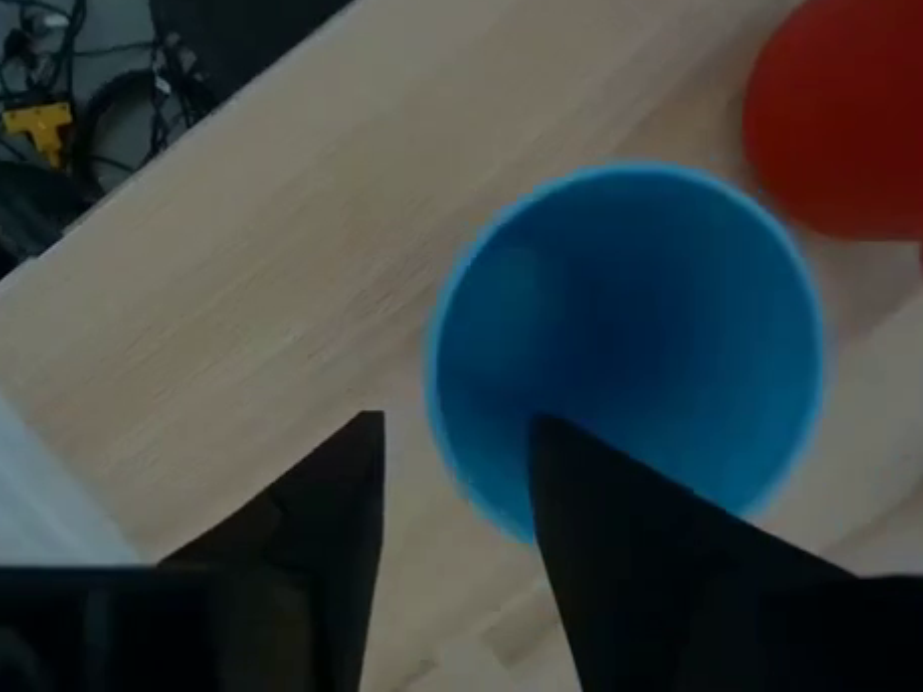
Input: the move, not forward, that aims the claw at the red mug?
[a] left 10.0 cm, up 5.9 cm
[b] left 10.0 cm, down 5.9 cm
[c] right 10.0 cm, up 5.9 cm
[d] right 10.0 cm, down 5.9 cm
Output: c
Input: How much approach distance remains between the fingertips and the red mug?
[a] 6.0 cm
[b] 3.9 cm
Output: a
